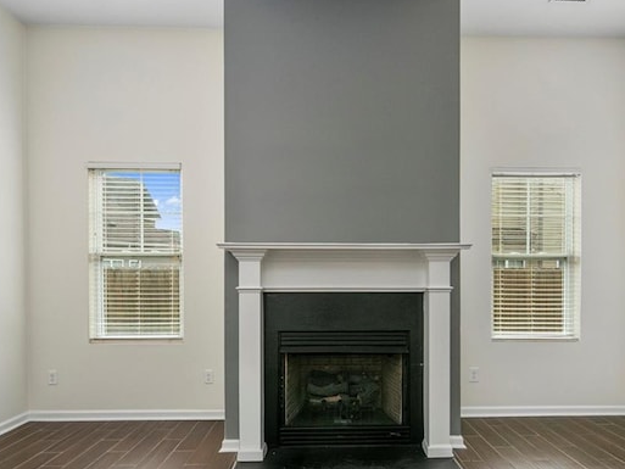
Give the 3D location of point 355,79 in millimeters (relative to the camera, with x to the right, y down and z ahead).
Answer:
(312, -1116, 3175)

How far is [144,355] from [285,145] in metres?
2.24

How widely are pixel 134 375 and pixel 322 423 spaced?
1783 millimetres

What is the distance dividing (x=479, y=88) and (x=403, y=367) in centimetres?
255

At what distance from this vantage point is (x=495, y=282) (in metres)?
3.95

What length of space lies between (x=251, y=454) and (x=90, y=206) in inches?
100

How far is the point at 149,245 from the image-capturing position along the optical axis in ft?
13.1

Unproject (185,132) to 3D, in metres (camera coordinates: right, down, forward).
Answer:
(-1.11, -0.90, 3.94)

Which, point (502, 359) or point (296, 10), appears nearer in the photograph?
point (296, 10)

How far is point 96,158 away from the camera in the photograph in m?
3.95

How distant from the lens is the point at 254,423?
2983mm

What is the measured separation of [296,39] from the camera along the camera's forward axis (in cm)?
319

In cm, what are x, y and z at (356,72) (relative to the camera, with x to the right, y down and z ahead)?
(32, -117, 317)

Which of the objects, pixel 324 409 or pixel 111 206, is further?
pixel 111 206

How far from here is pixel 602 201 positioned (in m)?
3.87

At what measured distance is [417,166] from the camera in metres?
3.14

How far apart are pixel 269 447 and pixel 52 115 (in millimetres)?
3333

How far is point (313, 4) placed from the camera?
318cm

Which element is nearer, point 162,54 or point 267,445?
point 267,445

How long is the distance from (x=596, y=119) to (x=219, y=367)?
13.3 ft

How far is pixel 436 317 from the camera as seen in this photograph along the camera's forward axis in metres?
3.03
